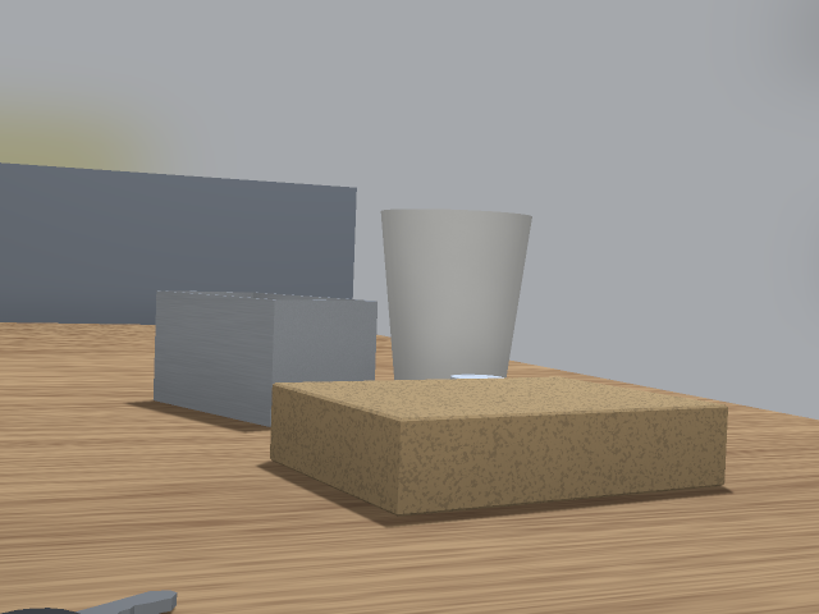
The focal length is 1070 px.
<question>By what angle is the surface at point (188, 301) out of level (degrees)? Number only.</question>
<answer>90</answer>
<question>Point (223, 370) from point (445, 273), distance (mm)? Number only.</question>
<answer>113</answer>
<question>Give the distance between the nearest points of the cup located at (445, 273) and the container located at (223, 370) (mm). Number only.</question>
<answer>31</answer>
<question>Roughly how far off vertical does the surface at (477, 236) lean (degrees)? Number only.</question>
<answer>7</answer>
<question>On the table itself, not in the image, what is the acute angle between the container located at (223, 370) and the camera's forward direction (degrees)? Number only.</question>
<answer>43</answer>
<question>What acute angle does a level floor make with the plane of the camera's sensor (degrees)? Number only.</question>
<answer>88</answer>
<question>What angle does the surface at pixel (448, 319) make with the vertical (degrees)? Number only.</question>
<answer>7</answer>
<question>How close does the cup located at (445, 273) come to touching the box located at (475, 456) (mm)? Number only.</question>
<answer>85</answer>
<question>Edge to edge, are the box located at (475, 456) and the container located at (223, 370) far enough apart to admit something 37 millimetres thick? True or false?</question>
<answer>True.</answer>
